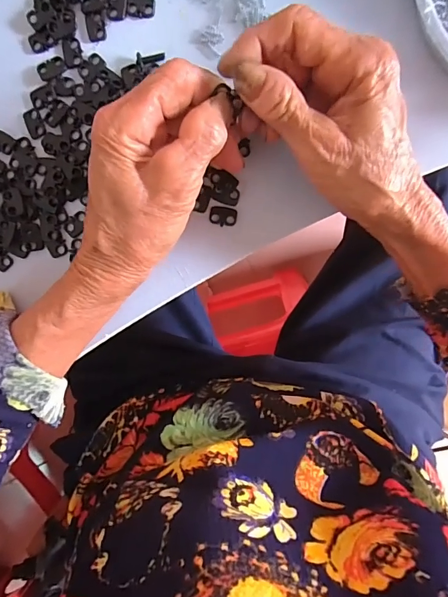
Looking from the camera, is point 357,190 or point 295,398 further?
point 295,398

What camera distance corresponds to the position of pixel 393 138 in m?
0.20

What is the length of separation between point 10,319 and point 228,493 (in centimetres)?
16.7

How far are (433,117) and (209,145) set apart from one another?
172mm

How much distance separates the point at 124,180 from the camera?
0.629 feet

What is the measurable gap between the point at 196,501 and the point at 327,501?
0.09 m

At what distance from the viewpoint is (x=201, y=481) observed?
0.26m

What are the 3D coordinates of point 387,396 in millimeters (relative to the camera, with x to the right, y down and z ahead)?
(162, 97, 393)

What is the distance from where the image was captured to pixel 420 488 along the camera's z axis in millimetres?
290

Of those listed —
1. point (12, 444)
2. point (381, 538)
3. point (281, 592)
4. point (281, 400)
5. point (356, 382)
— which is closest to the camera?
point (281, 592)

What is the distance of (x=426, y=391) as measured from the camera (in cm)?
42.2

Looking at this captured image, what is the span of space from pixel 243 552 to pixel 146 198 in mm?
185

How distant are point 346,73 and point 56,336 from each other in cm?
20.6

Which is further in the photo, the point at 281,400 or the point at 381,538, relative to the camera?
the point at 281,400

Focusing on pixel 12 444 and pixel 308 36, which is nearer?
pixel 308 36

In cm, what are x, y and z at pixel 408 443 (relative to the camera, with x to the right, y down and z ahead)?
(17.2, 13.6, 37.0)

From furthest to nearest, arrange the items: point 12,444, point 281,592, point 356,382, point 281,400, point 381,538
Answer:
point 356,382, point 281,400, point 12,444, point 381,538, point 281,592

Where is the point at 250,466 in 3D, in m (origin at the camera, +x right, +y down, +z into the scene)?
(0.019, 0.117, 0.276)

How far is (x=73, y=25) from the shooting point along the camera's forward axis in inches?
10.05

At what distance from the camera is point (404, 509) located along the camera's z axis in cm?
23.9

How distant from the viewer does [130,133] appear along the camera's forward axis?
0.625ft

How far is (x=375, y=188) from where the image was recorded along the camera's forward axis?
20.1 cm

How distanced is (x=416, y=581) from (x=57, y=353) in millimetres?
224
